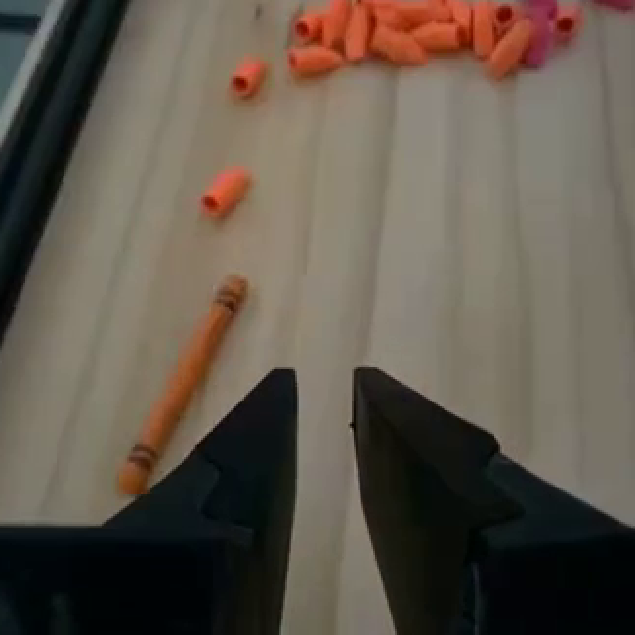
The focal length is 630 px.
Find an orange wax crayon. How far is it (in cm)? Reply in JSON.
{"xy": [165, 417], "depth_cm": 20.5}
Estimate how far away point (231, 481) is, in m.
0.065
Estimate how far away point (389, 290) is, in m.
0.226
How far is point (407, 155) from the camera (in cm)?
25.1
